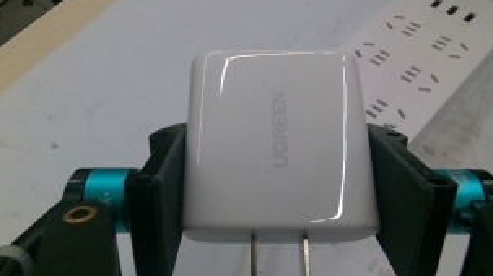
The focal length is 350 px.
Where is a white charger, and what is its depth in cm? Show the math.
Pixel: (279, 182)
Opposite edges: (186, 177), (371, 177)
Size in pixels = 371 - 186 = 185 px
Real size ≈ 5.1 cm
Distance from the camera = focal length · real size / size in pixels = 350 · 5.1 / 185 = 9.6 cm
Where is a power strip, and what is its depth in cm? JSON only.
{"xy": [420, 46], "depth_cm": 26.4}
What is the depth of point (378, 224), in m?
0.092
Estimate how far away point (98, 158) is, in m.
0.266
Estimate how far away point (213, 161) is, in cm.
9.9
